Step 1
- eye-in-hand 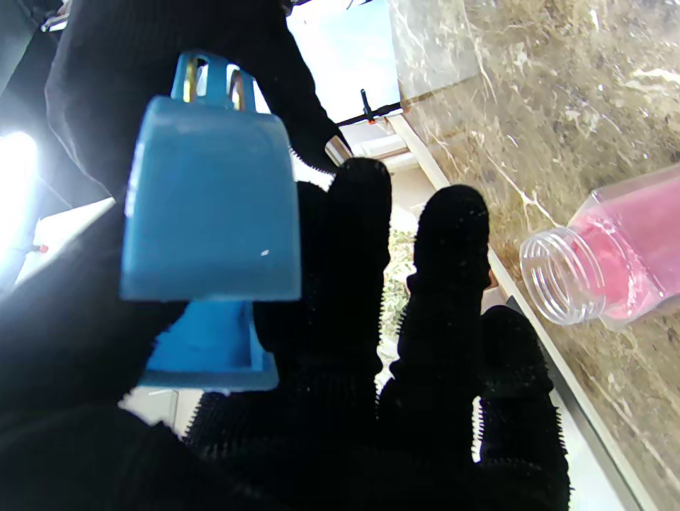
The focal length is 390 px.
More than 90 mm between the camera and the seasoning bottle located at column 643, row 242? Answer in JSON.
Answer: {"result": true}
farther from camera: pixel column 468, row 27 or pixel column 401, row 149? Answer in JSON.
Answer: {"result": "pixel column 401, row 149"}
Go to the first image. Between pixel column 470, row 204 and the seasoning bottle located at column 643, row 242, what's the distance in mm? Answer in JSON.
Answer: {"result_mm": 130}
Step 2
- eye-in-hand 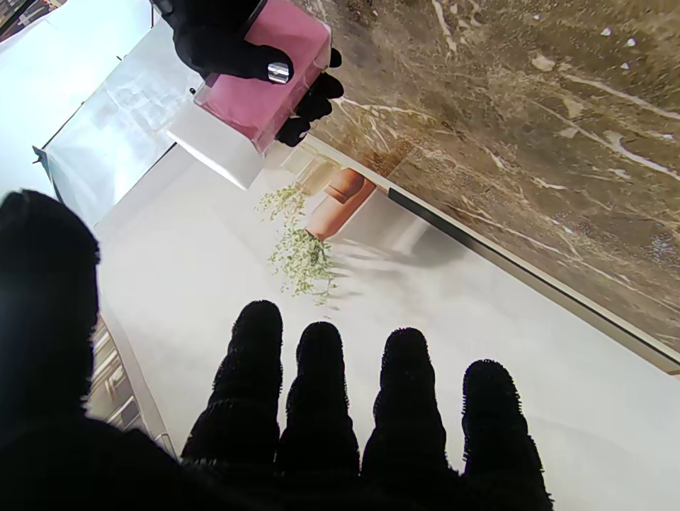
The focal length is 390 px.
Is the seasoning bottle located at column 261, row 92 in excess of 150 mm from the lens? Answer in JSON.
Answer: {"result": true}
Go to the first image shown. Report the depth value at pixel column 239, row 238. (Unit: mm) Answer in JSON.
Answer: {"result_mm": 69}
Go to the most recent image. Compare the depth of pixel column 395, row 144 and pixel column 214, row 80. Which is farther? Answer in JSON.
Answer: {"result": "pixel column 395, row 144"}
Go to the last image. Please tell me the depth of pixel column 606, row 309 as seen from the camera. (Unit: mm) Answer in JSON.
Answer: {"result_mm": 472}
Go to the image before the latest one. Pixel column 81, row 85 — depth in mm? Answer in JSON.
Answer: {"result_mm": 133}
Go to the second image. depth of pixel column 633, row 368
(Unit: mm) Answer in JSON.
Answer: {"result_mm": 515}
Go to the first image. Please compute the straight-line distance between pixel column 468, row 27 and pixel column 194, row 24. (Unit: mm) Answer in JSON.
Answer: {"result_mm": 449}
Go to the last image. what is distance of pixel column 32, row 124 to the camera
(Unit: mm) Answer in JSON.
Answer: {"result_mm": 2542}
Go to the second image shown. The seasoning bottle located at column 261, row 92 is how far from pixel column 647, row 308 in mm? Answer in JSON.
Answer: {"result_mm": 414}
